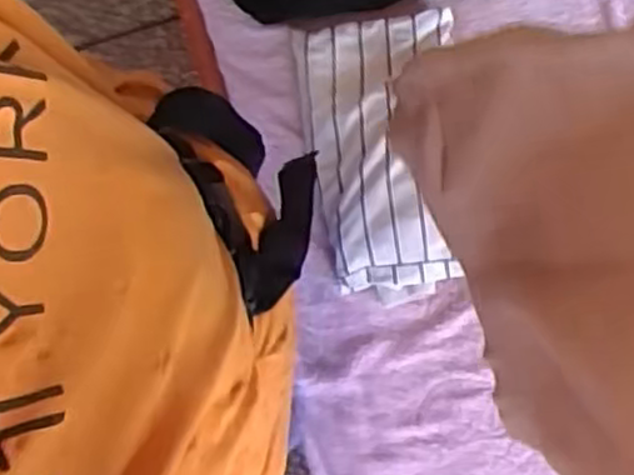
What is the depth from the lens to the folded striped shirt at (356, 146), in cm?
84.5
